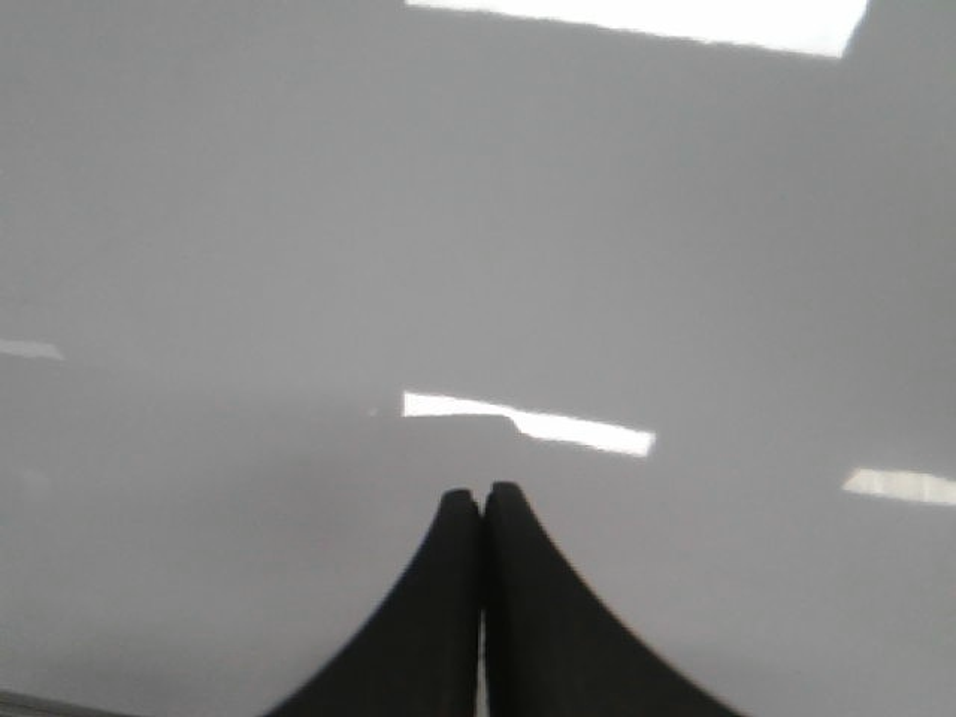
### The board @ <298, 224>, relative to the gripper: left side or right side? Tell me briefly.
left

### What is the depth gap between the gripper fingertips and the board @ <298, 224>, along the approach direction only? Roughly is fine. Tell me briefly.
Roughly 10 centimeters.

### My hand camera: how far up or down to the board @ <298, 224> from my aim? Roughly is fine. Tell me briefly.
Offset is 3 centimeters up.

